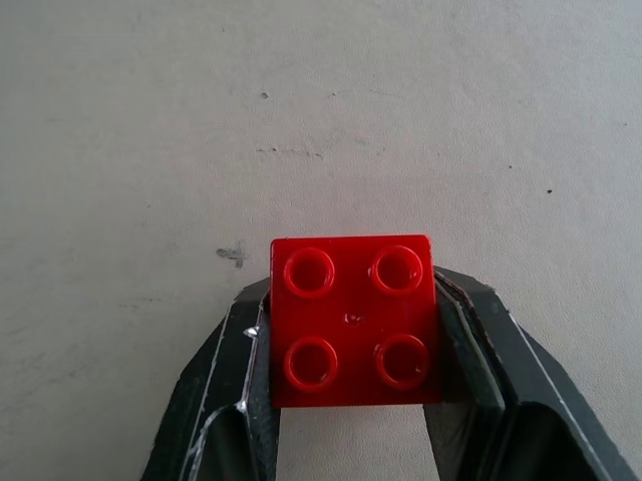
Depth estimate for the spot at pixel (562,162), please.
13.1 centimeters
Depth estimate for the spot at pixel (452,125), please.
13.6 centimeters
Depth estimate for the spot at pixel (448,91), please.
14.1 centimeters
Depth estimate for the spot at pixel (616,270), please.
11.6 centimeters
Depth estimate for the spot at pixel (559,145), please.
13.3 centimeters
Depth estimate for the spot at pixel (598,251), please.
11.9 centimeters
